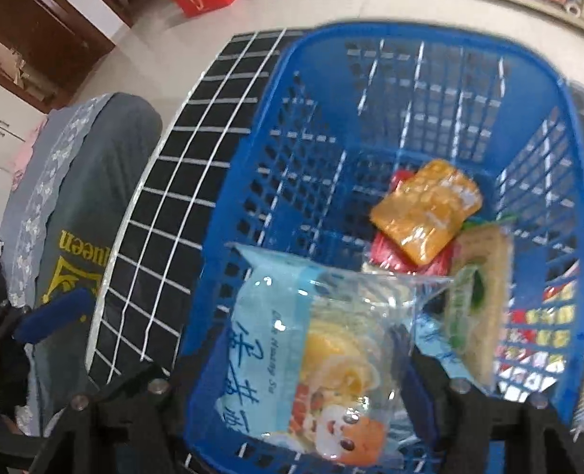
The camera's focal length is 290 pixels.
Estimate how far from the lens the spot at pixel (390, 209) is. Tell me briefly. About 22.2cm.
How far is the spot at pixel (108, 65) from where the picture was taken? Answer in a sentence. I'd say 175.6cm.
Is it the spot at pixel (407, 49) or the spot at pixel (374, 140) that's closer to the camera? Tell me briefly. Looks like the spot at pixel (407, 49).
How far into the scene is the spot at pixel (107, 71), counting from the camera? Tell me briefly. Depth: 170.1cm.
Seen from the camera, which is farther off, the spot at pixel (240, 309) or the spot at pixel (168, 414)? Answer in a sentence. The spot at pixel (240, 309), it's more distant.
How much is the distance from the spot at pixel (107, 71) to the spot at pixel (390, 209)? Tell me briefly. Estimated: 252.5cm.
